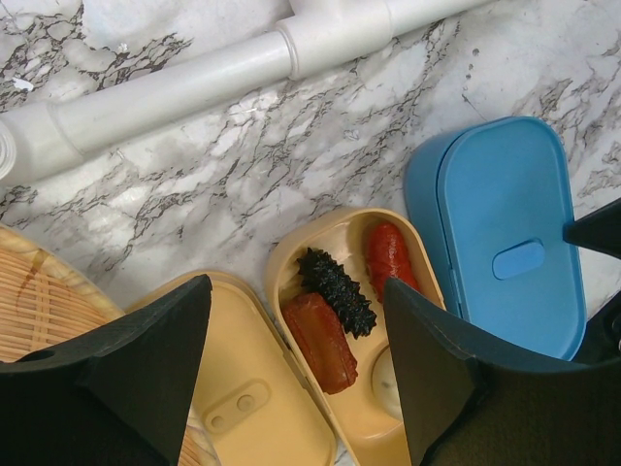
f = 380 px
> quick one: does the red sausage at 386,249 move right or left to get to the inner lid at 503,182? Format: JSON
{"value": "right"}
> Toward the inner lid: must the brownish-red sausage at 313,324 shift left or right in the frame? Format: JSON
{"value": "right"}
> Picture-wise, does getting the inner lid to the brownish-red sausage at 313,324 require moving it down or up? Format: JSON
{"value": "down"}
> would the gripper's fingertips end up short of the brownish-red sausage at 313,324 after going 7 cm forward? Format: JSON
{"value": false}
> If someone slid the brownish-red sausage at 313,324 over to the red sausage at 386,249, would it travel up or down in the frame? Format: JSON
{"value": "up"}
